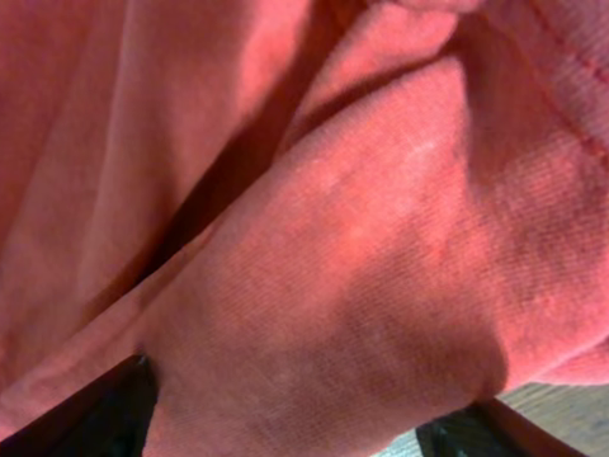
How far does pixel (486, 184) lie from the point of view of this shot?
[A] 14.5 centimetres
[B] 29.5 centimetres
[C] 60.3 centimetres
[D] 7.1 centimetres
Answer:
D
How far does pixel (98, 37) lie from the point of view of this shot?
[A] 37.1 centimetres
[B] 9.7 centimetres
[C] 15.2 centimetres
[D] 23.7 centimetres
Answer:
B
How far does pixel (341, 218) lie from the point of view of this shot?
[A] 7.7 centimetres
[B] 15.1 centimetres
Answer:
A
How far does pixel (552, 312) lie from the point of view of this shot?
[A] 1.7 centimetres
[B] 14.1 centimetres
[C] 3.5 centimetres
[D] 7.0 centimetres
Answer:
D
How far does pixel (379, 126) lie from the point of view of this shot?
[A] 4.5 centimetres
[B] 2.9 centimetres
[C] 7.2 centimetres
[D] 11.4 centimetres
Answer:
C
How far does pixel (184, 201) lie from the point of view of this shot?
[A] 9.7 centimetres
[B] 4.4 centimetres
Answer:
A
